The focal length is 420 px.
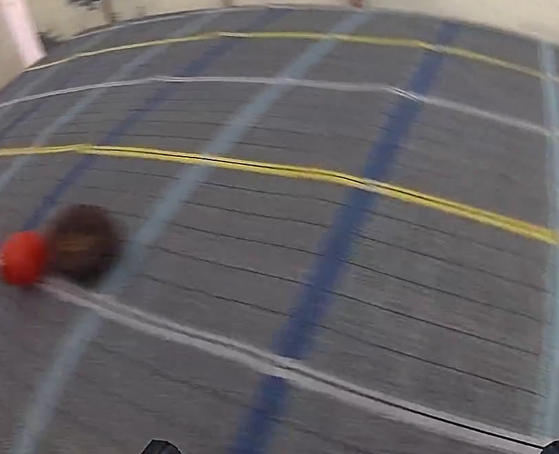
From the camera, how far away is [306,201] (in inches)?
8.60

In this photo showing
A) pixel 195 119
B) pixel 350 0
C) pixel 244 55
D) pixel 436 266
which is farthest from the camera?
pixel 350 0

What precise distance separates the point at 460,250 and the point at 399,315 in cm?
4.7

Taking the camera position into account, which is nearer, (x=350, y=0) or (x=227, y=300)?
(x=227, y=300)

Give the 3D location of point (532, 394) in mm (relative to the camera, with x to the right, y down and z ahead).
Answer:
(94, 60, 128)

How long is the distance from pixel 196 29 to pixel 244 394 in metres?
0.468

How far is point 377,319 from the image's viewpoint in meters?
0.163

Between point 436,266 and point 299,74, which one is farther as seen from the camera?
point 299,74

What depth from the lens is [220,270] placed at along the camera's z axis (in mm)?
195

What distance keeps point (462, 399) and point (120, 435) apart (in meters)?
0.135

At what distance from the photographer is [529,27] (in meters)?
0.618

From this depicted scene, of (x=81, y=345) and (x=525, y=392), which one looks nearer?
(x=525, y=392)

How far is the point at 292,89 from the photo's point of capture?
31.4cm

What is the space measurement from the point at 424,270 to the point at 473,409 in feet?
0.217

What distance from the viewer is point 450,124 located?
256 mm

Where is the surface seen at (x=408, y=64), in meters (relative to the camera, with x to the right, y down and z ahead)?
(0.101, -0.142, 0.328)

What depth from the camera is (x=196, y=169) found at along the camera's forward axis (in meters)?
0.257

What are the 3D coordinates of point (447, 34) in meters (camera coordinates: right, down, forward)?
(0.159, -0.209, 0.382)

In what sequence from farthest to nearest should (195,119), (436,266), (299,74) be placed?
(299,74)
(195,119)
(436,266)

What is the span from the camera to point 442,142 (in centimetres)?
24.2

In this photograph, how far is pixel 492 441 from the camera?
11.9cm

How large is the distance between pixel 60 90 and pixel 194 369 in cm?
43.4

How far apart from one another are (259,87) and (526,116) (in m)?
0.200
